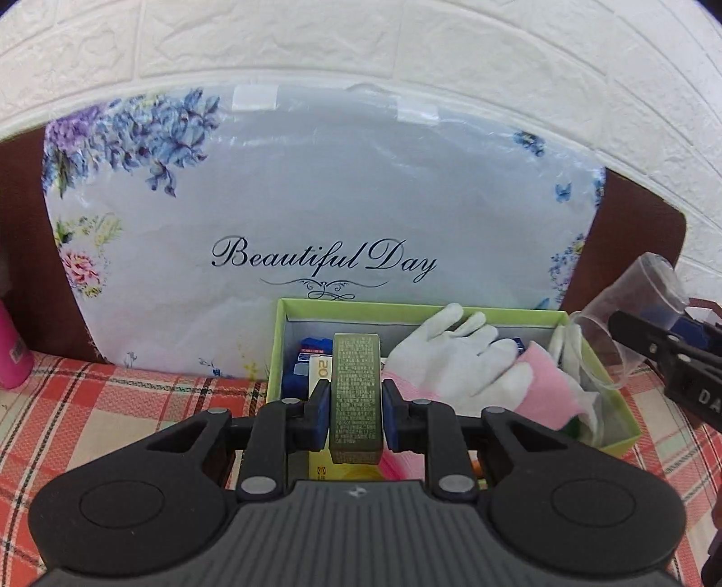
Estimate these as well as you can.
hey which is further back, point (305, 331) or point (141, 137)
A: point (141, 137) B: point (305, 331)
B

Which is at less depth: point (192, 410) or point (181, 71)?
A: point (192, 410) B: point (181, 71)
B

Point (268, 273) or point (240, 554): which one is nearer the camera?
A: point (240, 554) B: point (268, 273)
A

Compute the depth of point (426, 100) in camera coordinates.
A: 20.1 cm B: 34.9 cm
A

